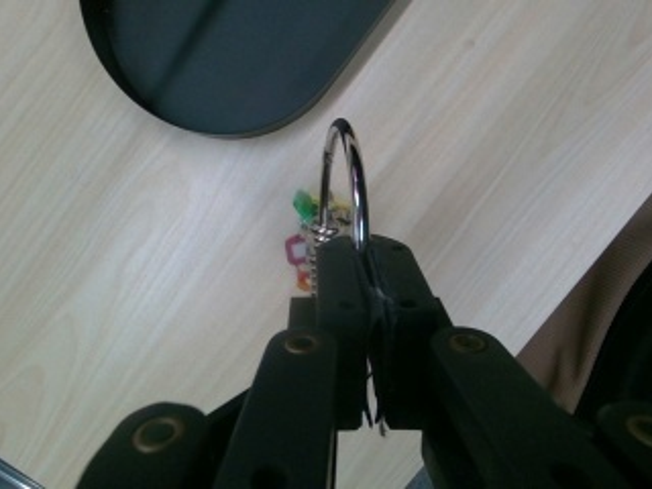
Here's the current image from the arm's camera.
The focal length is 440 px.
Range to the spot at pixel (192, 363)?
Approx. 0.294 m.
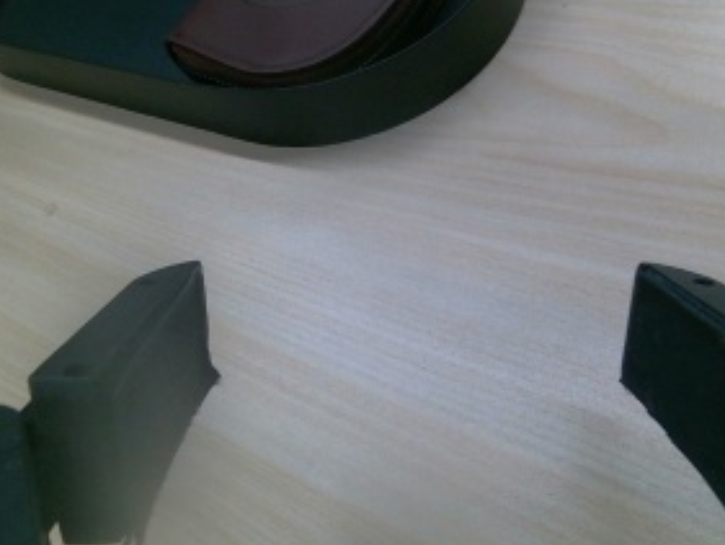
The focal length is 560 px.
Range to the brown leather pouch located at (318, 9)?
Approx. 0.184 m.
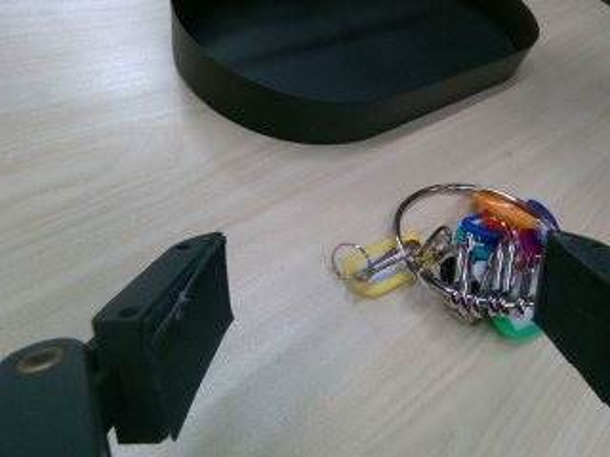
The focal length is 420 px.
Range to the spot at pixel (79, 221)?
Approx. 0.174 m.
